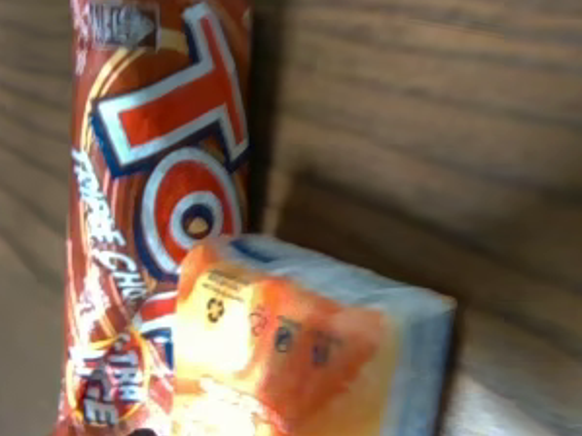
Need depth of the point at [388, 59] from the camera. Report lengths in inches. 5in
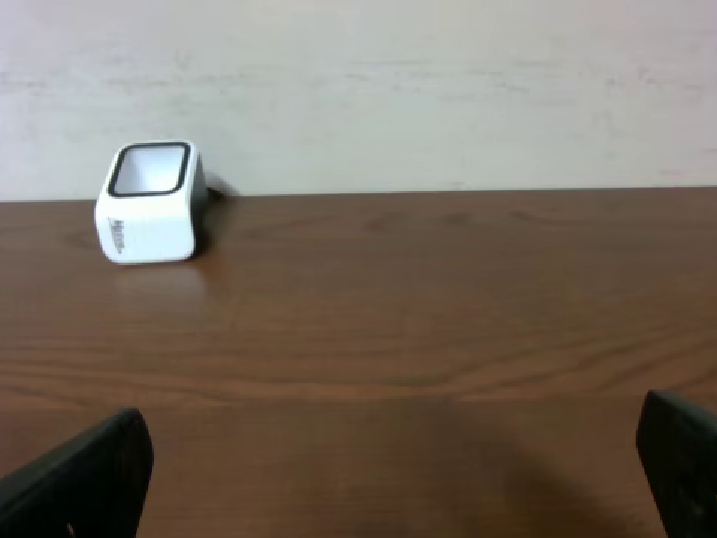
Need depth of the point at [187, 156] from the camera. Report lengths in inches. 20in
